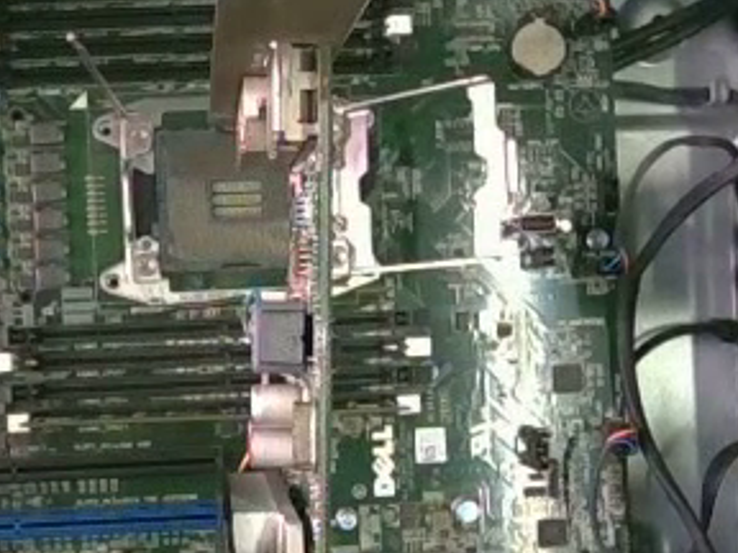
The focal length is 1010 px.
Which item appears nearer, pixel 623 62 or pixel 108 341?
pixel 108 341

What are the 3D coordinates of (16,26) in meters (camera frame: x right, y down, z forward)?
(-0.126, -0.090, 0.357)

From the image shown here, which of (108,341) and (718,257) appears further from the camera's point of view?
(718,257)

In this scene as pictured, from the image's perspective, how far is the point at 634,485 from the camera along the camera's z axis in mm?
399

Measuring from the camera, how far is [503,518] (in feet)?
1.26

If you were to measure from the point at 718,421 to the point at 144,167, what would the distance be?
0.799 feet

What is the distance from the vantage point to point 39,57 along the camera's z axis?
1.182 ft

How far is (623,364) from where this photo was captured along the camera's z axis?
0.39m

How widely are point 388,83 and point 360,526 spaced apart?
0.16 m

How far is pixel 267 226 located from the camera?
37.2cm

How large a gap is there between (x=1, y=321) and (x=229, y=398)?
0.09m

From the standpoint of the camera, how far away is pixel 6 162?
358 millimetres

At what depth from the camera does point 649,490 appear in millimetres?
401

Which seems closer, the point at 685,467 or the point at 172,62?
the point at 172,62

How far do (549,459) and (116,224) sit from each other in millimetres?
183

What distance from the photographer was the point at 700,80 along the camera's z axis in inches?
16.71

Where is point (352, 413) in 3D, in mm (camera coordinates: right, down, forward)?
(-7, 51, 371)

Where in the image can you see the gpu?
(283, 408)
